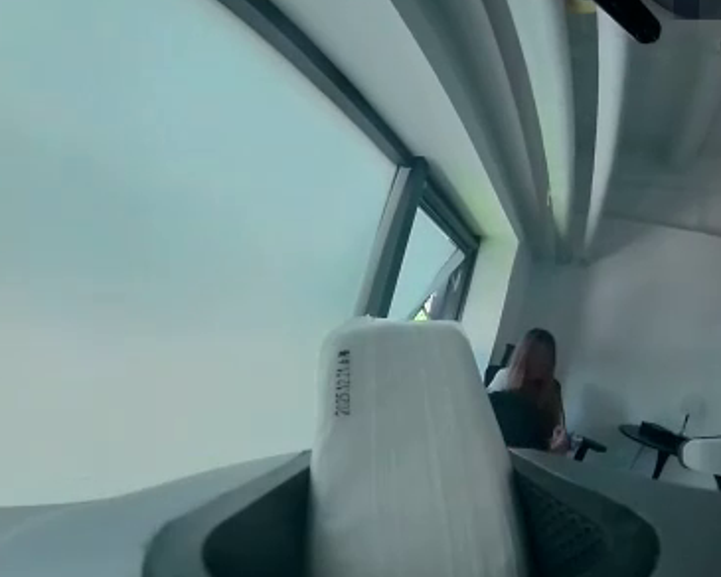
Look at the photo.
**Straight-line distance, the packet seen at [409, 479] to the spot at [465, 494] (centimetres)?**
1.7 centimetres

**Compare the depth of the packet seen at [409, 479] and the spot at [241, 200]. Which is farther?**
the spot at [241, 200]

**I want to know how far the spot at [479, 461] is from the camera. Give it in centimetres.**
7.5 centimetres

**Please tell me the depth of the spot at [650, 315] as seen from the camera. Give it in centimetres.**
173.2 centimetres

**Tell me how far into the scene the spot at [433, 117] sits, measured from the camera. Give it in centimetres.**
89.4 centimetres

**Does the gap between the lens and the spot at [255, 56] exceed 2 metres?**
no

